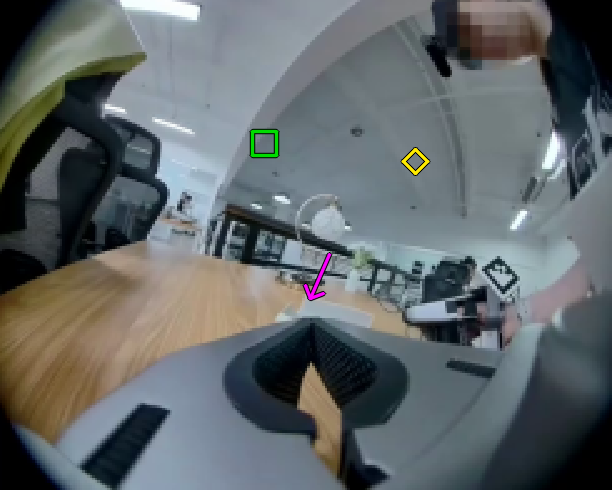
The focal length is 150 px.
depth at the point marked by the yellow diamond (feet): 8.9
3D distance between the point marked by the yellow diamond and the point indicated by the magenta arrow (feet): 13.1
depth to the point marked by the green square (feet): 11.3
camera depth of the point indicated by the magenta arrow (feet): 1.1
